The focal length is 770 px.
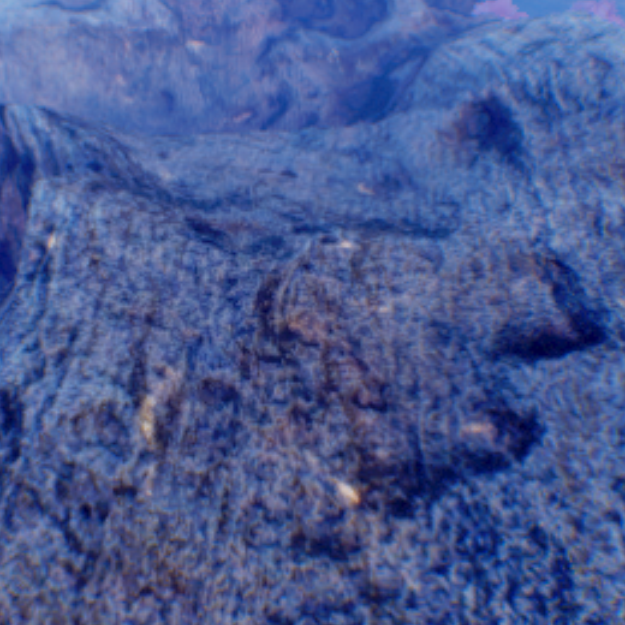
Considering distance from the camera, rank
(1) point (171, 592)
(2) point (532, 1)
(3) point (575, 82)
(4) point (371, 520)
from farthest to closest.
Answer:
(2) point (532, 1) > (3) point (575, 82) > (4) point (371, 520) > (1) point (171, 592)

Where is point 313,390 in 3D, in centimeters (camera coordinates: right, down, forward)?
(-1, 36, 355)

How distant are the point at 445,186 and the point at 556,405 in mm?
1869

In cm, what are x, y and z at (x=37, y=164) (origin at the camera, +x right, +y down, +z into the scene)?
(-183, -98, 491)

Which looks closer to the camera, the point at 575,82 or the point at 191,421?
the point at 191,421

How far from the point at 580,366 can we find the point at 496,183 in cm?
149

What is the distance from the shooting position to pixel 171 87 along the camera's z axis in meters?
8.30

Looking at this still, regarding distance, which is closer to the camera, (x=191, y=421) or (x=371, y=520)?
(x=371, y=520)

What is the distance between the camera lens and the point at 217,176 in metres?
5.19

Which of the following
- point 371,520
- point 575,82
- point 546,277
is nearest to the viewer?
point 371,520

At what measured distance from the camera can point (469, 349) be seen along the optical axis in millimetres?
3872

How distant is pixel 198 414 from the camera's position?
3.46m

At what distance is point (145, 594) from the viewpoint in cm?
297

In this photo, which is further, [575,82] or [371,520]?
[575,82]

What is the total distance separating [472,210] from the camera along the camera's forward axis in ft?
15.1

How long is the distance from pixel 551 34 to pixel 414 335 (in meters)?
2.83

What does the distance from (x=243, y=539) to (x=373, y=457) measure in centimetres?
66

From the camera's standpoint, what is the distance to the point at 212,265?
12.9ft

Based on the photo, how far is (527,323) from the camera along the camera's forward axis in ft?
12.9

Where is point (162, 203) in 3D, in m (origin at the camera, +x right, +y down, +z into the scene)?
(-0.88, -0.64, 4.38)

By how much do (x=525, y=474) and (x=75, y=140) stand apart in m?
3.43

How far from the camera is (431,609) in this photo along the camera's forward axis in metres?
2.92

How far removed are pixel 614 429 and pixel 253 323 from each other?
1657 millimetres
